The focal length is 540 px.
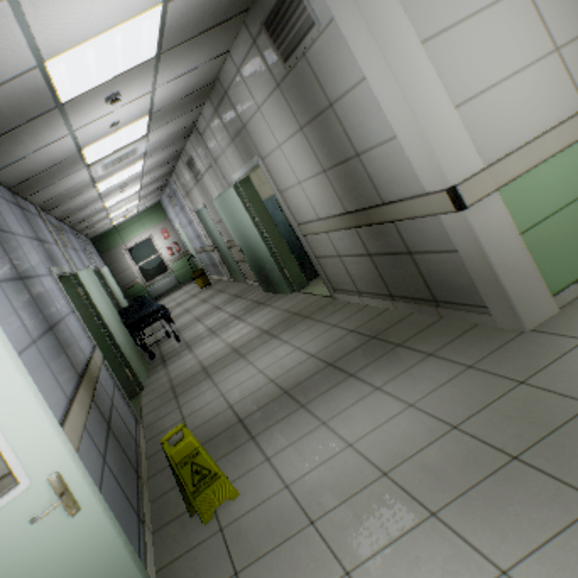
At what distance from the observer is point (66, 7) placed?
300 cm

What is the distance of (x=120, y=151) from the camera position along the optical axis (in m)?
7.48

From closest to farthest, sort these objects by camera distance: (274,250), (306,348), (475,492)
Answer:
1. (475,492)
2. (306,348)
3. (274,250)

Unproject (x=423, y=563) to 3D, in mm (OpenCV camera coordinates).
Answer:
(559, 1190, 2541)

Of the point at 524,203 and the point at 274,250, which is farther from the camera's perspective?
the point at 274,250

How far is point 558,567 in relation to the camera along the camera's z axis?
224 cm

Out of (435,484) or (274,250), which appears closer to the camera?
(435,484)

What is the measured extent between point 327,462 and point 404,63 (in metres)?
2.71

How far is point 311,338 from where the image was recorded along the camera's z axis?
6.34 meters

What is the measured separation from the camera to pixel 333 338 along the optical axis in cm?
596

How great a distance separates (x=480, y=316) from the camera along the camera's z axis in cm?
448

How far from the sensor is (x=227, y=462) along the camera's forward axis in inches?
173

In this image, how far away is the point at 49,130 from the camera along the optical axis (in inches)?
195

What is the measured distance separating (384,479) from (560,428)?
3.06 ft

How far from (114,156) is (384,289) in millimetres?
4324

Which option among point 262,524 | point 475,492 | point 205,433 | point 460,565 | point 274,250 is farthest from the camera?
point 274,250

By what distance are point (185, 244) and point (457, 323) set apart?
53.9 feet

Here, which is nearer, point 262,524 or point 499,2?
point 262,524

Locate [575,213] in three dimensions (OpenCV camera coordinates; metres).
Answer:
(2.00, -0.55, 4.18)

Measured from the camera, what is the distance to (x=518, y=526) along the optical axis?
251cm

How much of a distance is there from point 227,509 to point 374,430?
44.3 inches

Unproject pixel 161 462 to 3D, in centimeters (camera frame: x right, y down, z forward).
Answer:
(-123, 162, 506)

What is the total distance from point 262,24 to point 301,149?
4.36 feet
